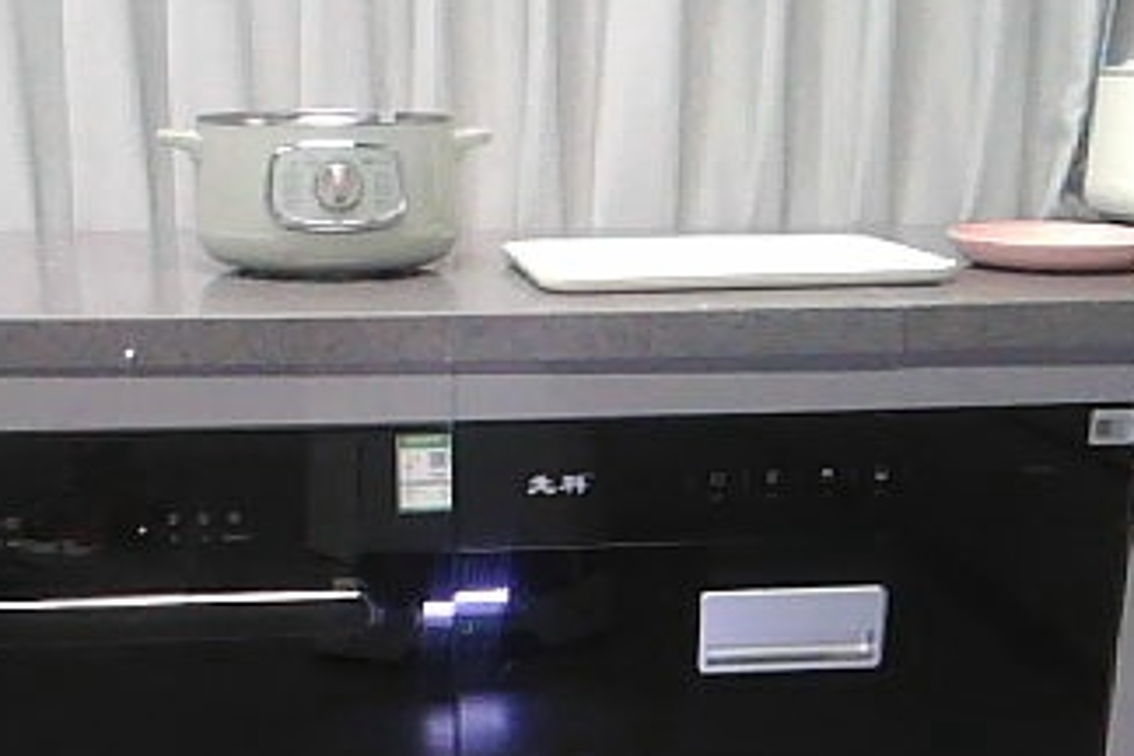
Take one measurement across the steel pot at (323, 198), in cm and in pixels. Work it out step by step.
Real size: about 14.6 cm
Edges: (323, 110), (323, 274)
Apparent size = 274 - 110 = 164 px
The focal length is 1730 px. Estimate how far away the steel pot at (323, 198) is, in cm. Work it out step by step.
Depth = focal length * real size / apparent size = 1730 * 14.6 / 164 = 154.0 cm
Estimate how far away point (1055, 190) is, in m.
2.024
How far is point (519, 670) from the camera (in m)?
1.477
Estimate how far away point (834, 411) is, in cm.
143.7
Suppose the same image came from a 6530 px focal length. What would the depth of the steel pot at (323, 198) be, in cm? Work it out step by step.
Depth = focal length * real size / apparent size = 6530 * 14.6 / 164 = 581.3 cm
